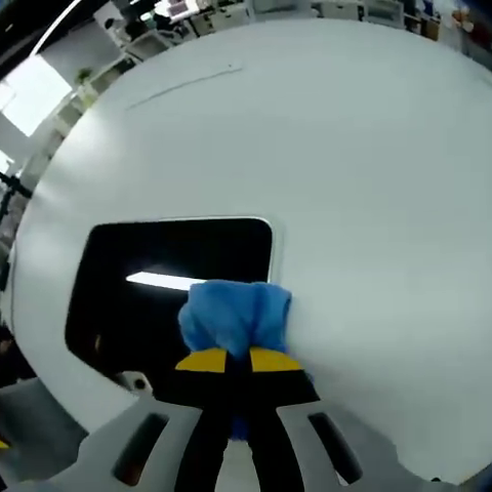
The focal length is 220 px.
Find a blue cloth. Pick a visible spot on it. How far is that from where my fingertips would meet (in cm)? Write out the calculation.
Where the fingertips would meet: pixel (247, 339), depth ≈ 12.8 cm
Blue cloth: pixel (235, 317), depth ≈ 10.7 cm
Forward = object depth − fingertip depth = 10.7 − 12.8 = -2.1 cm
Right of the fingertips ≈ -0.8 cm
Down from the fingertips ≈ -2.2 cm
Straight-line distance = √(forward² + right² + down²) = √((-2.1)² + (-0.8)² + (-2.2)²) = 3.1 cm
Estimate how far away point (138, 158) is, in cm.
26.3
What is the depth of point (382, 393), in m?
0.091
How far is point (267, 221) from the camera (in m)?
0.156
